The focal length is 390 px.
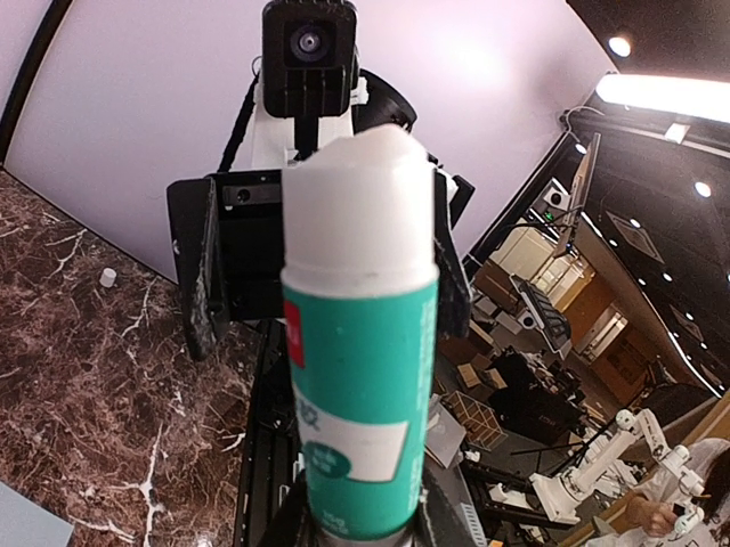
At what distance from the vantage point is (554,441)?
11.403 feet

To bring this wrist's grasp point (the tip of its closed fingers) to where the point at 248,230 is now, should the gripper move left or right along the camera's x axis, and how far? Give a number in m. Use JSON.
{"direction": "left", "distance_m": 0.054}

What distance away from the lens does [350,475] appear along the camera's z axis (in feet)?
0.19

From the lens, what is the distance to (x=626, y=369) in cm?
439.4

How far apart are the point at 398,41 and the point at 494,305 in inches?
23.50

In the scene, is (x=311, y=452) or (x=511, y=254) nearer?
(x=311, y=452)

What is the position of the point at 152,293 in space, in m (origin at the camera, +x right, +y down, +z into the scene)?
(-0.355, 0.032, 0.623)

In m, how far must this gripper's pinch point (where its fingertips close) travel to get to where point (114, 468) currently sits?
0.39

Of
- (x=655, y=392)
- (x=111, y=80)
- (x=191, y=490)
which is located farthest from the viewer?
(x=655, y=392)

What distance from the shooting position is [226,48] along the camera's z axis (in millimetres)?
590

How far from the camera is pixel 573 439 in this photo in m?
3.51

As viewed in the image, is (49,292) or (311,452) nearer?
(311,452)

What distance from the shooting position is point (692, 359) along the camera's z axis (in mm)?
3921

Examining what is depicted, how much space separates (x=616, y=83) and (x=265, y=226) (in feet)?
2.14

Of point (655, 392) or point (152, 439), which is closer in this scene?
point (152, 439)

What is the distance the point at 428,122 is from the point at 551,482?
916mm

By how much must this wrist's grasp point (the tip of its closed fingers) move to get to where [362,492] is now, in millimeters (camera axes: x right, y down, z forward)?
(-1, -17, -33)

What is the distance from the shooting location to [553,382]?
339.3 cm

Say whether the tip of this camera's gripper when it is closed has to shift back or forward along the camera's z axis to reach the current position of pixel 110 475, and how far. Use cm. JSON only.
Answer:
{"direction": "forward", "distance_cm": 23.4}

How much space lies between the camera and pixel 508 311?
869 mm

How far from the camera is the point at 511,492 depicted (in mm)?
795

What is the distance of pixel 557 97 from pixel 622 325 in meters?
5.29

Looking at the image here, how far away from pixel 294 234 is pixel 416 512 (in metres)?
0.06

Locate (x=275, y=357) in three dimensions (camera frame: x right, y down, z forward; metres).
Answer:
(-0.148, 0.152, 0.706)

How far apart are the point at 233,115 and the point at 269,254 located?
22.17 inches

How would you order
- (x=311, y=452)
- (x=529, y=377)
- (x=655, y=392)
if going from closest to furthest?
(x=311, y=452), (x=655, y=392), (x=529, y=377)

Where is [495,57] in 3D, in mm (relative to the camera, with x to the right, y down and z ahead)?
(266, -414, 635)
